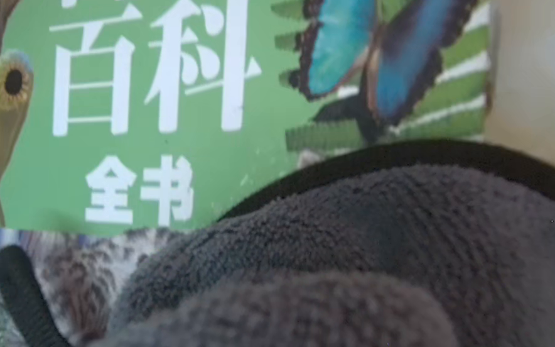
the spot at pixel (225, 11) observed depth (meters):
0.12
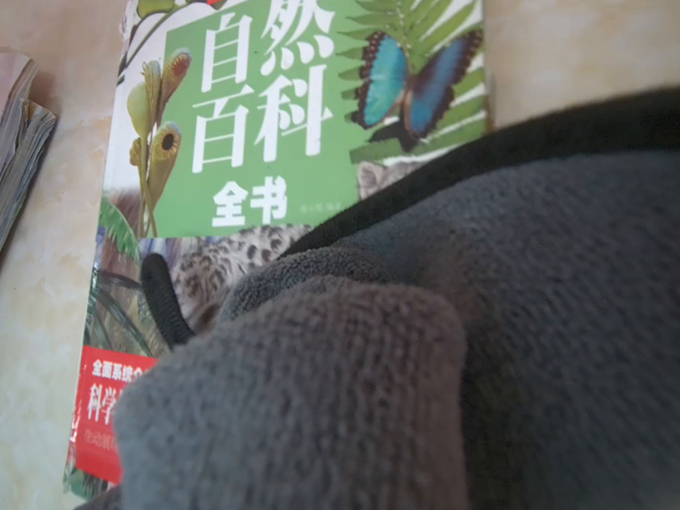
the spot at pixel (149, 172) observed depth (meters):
0.15
